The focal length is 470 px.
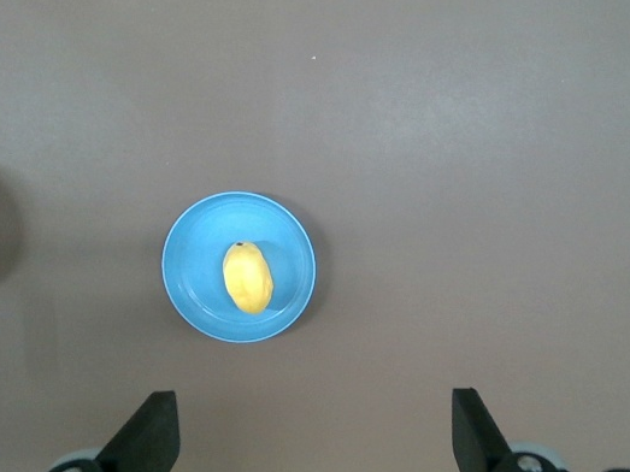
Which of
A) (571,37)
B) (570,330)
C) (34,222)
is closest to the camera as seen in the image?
(571,37)

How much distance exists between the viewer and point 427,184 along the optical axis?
1.929 ft

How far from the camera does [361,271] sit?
611mm

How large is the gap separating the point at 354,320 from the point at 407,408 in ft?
0.473

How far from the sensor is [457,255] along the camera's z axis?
23.51 inches

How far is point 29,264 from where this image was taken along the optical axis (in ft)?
2.122

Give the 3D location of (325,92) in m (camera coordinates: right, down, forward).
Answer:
(0.014, -0.181, 0.582)

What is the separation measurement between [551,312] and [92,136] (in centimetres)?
64.1

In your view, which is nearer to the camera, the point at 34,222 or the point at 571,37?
the point at 571,37

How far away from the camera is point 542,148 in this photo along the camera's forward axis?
0.569m

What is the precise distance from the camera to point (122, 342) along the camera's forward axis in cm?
65.2

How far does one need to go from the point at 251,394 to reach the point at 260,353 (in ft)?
0.199

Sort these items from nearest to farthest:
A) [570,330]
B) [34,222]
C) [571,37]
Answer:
[571,37], [570,330], [34,222]

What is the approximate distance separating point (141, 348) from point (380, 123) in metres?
0.439

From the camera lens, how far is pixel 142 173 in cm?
61.6

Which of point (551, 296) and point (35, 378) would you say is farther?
point (35, 378)

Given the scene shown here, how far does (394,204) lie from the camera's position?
1.952 feet

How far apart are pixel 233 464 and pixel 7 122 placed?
0.547m

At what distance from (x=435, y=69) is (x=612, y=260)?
1.111ft

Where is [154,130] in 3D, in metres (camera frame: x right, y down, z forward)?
(-0.204, -0.135, 0.607)

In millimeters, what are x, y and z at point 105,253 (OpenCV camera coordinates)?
(-277, 23, 637)

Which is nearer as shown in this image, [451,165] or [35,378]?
[451,165]

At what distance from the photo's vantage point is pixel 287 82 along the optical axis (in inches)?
22.99
